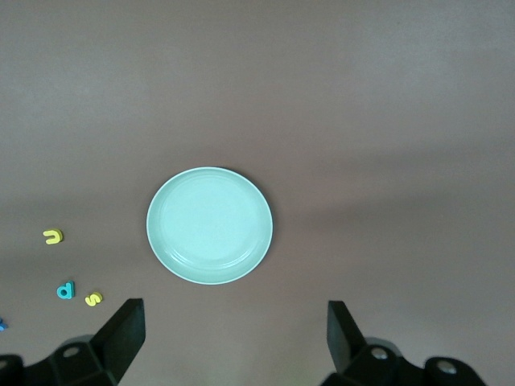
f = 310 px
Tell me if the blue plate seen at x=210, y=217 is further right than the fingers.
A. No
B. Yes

A.

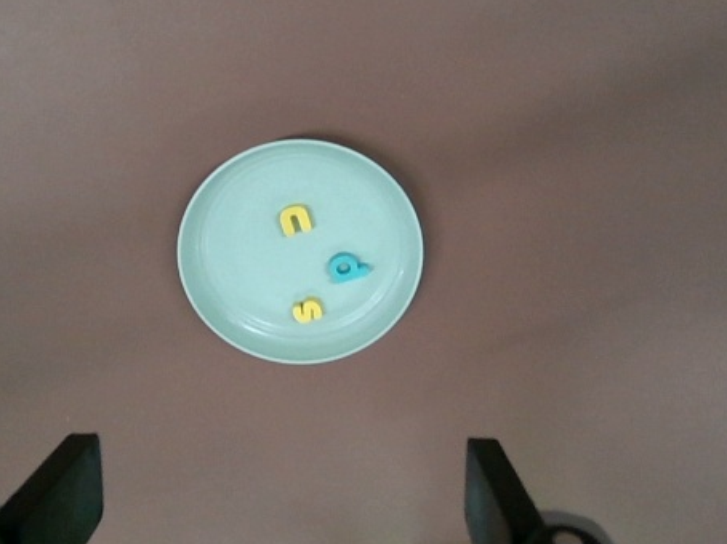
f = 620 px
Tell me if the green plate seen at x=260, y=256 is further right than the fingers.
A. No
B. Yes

A.

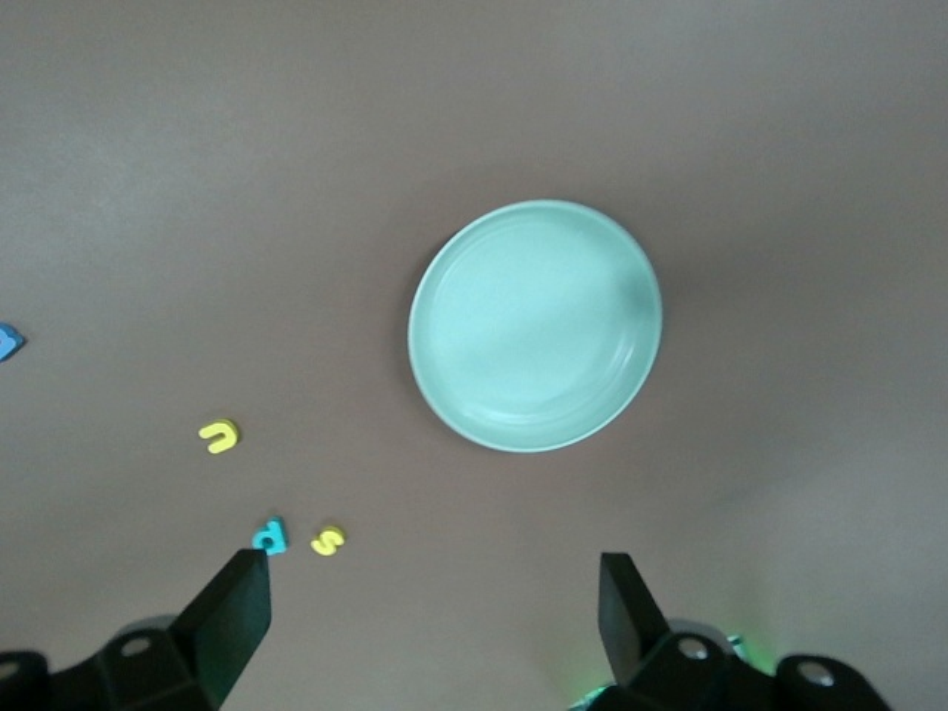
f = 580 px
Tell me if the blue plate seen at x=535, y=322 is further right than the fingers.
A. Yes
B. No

A.

